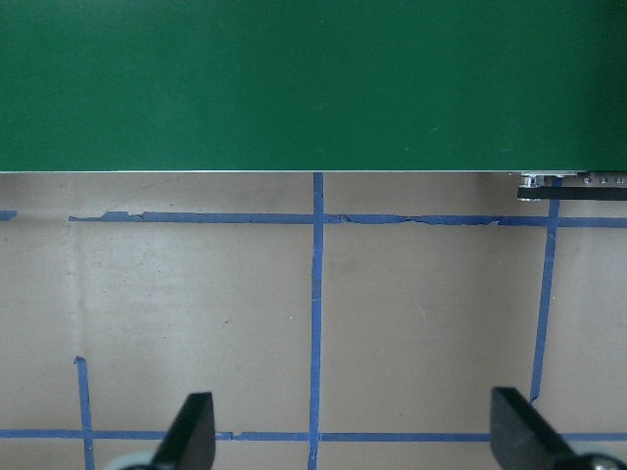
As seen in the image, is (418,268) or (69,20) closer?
(69,20)

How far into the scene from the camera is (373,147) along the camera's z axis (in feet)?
1.230

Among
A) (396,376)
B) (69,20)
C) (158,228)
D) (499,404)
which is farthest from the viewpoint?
(396,376)

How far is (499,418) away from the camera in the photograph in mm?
138

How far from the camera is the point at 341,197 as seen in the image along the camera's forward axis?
17.96 inches

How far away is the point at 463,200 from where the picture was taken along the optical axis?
1.505 ft

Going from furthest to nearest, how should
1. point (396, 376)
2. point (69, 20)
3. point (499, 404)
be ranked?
point (396, 376)
point (69, 20)
point (499, 404)

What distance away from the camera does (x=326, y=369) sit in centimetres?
48.9

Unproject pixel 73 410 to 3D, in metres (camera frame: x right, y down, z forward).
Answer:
(-0.263, 0.191, 0.494)

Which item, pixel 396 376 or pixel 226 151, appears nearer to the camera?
pixel 226 151

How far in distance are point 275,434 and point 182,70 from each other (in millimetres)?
382

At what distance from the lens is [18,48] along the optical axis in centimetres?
36.0

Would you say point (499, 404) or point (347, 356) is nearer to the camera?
point (499, 404)

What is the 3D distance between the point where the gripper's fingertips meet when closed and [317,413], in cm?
36.4

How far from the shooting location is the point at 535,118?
37.3 cm

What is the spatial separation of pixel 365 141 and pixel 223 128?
117 mm

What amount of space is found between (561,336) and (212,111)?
0.421 m

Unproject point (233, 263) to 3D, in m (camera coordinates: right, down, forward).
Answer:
(-0.084, 0.030, 0.467)

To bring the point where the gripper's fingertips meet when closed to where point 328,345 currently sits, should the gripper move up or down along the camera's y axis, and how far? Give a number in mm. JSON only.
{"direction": "down", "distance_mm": 59}

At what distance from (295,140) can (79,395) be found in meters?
0.365

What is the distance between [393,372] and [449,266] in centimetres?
12.9

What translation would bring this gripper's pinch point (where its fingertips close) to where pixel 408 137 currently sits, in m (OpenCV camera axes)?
(0.064, -0.138, 0.214)

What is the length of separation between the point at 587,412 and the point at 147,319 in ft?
1.604

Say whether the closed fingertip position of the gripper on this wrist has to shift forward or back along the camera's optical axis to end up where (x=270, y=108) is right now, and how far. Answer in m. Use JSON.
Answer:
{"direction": "forward", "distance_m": 0.210}

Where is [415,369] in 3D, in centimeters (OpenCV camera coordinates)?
(10.8, 14.5, 49.0)

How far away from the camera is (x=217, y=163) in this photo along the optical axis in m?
0.375

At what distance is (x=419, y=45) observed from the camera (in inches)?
14.31
